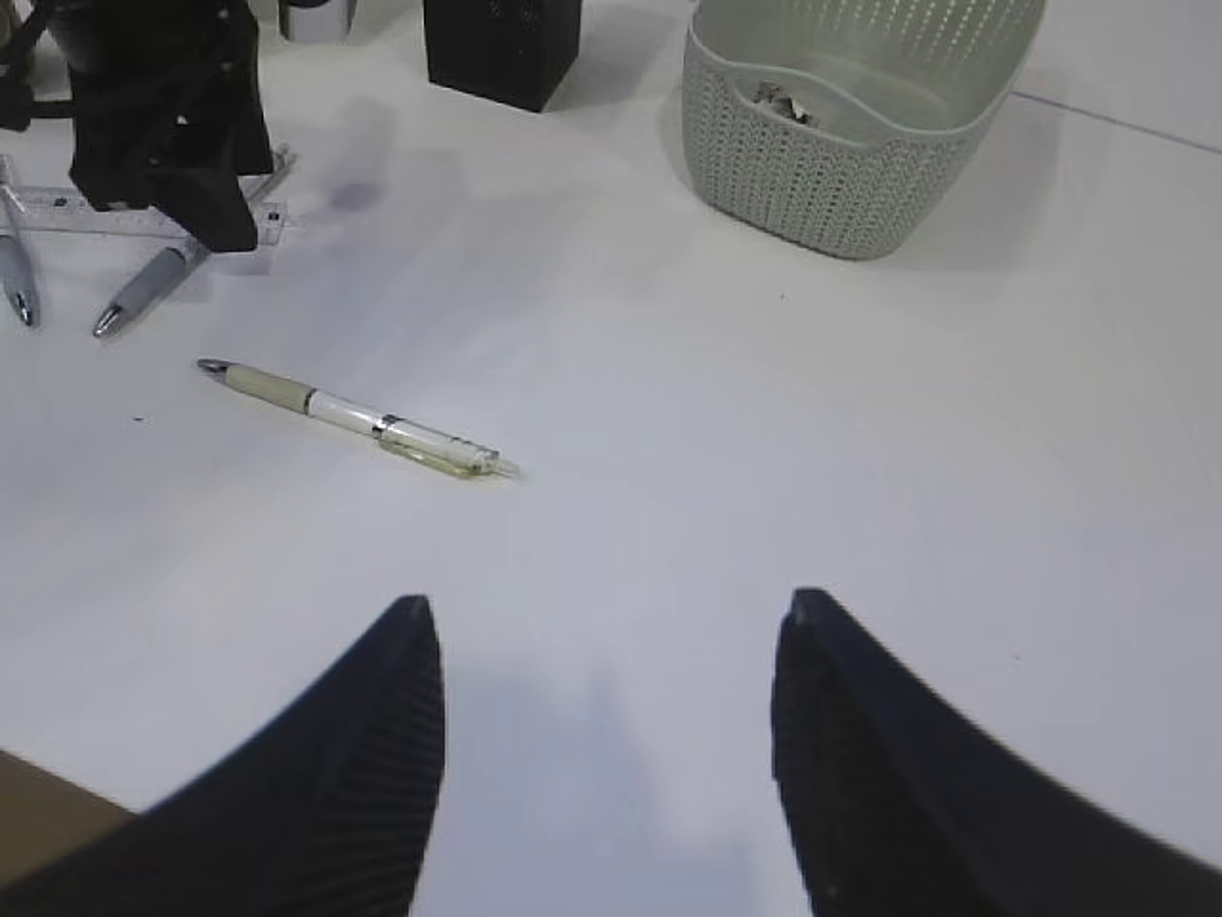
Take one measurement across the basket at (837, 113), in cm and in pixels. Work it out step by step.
True size ≈ 14.5 cm
Edge pixels: (684, 129), (986, 129)
Apparent size = 986 - 684 = 302 px
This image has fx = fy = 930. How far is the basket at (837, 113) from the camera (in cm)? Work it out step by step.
Depth = focal length · true size / apparent size = 930 · 14.5 / 302 = 44.7 cm
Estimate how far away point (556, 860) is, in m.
0.31
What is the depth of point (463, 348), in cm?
43.7
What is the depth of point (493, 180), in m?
0.51
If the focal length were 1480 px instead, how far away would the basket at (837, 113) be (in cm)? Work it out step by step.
Depth = focal length · true size / apparent size = 1480 · 14.5 / 302 = 71.1 cm
